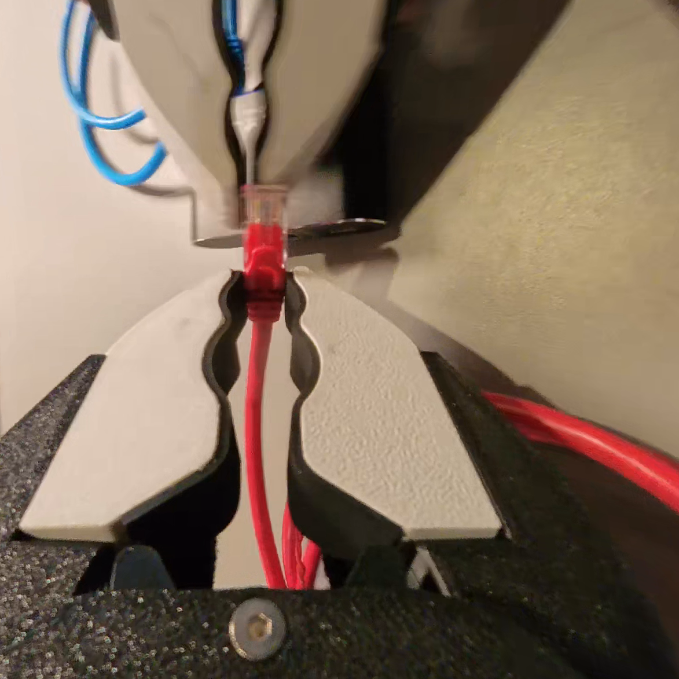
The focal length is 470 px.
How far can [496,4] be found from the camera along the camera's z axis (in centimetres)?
14.2

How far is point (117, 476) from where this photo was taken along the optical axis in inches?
2.61

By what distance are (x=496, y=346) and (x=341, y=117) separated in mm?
79

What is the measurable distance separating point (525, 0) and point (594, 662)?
15.6 cm

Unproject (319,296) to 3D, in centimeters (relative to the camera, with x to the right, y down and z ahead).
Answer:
(-0.6, -1.1, 11.2)

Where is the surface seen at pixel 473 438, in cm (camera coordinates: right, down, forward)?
(2.1, 1.5, 8.2)

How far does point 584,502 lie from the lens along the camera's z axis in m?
0.139

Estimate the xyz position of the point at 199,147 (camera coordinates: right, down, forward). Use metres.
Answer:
(-0.035, -0.048, 0.109)

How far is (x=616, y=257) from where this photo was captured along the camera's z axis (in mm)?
132

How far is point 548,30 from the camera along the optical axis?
13.6 centimetres

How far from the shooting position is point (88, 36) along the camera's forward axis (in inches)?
9.50

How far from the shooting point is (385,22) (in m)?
0.104

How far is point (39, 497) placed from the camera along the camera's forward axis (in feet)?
0.203

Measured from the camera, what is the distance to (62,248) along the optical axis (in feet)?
0.886
